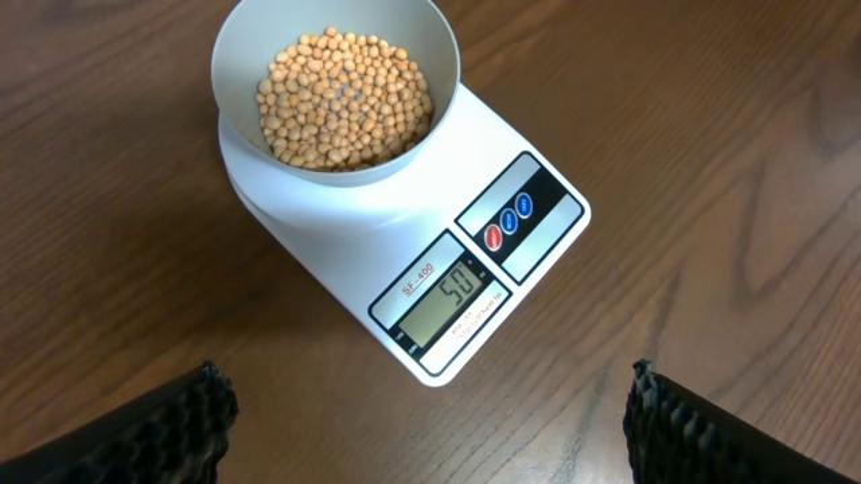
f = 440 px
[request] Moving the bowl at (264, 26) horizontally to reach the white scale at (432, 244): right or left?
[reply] Right.
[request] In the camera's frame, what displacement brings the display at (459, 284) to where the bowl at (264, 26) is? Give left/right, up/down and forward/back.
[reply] Left by 10.4 centimetres, up by 13.8 centimetres, back by 2.7 centimetres.
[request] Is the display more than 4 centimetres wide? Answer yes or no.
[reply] No.
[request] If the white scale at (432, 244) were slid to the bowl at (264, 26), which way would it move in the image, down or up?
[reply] Up.
